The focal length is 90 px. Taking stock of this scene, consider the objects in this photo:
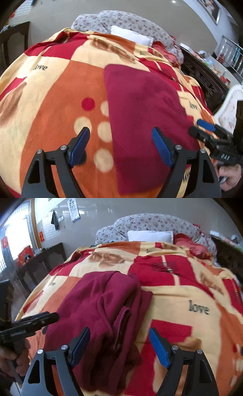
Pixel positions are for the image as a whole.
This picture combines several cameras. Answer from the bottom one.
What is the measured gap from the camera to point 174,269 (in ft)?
0.899

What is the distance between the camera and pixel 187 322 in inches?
5.75

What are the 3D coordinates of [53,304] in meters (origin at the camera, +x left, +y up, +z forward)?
(0.221, -0.006, 0.256)

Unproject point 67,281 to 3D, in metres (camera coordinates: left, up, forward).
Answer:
(0.206, 0.083, 0.320)

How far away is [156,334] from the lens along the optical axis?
0.302 ft

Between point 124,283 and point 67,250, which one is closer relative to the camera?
point 124,283

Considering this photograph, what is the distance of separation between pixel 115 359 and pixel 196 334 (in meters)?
0.158

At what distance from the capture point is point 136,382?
0.103 m

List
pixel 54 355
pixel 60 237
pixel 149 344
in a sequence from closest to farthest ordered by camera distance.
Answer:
pixel 54 355, pixel 149 344, pixel 60 237

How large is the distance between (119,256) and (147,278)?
211 mm

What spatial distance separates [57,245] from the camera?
117.3 cm

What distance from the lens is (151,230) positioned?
2.025 feet

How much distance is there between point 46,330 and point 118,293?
230 mm

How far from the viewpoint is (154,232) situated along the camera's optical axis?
592 mm

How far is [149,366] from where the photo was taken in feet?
0.389

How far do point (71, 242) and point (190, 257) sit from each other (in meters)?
1.715

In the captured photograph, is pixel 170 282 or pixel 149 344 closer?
pixel 149 344
